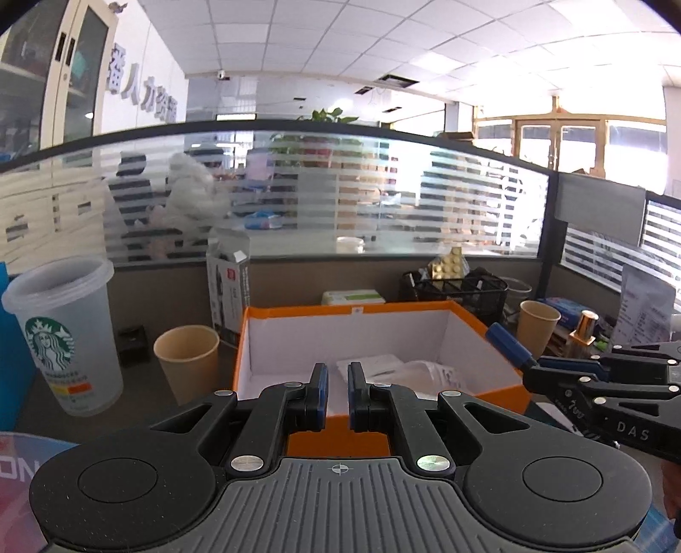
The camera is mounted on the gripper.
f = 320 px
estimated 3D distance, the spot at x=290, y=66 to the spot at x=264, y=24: 1.50 m
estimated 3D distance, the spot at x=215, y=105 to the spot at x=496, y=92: 4.37 m
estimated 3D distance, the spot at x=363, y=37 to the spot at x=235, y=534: 3.86 m
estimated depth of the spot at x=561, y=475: 0.05 m
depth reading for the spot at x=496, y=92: 3.78 m
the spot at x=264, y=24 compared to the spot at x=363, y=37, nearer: The spot at x=264, y=24
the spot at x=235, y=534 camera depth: 0.04 m
